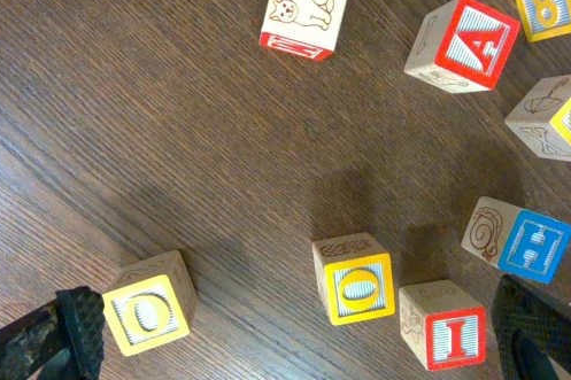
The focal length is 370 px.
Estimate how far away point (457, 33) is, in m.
0.16
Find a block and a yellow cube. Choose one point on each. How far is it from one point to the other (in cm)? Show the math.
Block: at (465, 39), depth ≈ 15.8 cm
Yellow cube: at (350, 257), depth ≈ 16.7 cm
Gap across the image ≈ 10.6 cm
Depth gap = 16.7 - 15.8 = 0.9 cm
Straight-line distance = √(gap across the image² + depth gap²) = √(10.6² + 0.9²) = 10.6 cm
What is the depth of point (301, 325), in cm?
20.1
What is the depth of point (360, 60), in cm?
18.6
